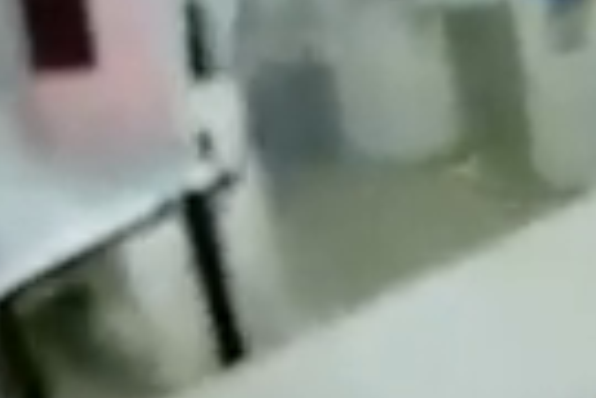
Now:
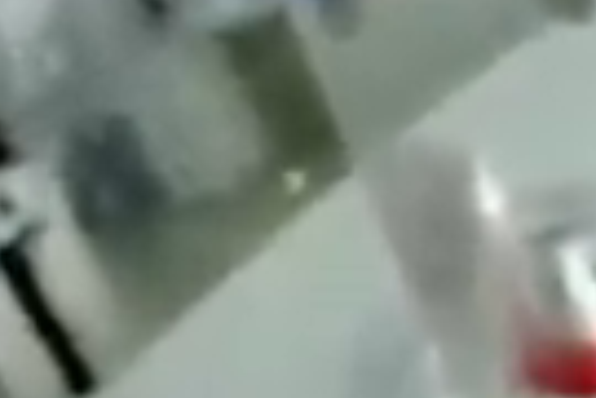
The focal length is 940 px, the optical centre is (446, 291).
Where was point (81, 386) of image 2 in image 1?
[227, 345]
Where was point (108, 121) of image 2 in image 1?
[310, 56]
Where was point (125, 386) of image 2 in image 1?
[273, 368]
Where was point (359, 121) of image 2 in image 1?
[560, 146]
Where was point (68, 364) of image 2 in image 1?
[218, 311]
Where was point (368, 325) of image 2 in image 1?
out of view
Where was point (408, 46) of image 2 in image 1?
out of view
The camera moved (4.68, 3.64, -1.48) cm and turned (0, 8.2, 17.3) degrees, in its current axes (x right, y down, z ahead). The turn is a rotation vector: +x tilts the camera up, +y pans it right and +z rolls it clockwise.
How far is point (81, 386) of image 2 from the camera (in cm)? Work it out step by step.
In image 1: (227, 345)
Lens distortion: too large to triangulate
Depth by eye ≈ 98.2 cm
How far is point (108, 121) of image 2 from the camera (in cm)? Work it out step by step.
In image 1: (310, 56)
Lens distortion: too large to triangulate
Depth by eye ≈ 394.5 cm
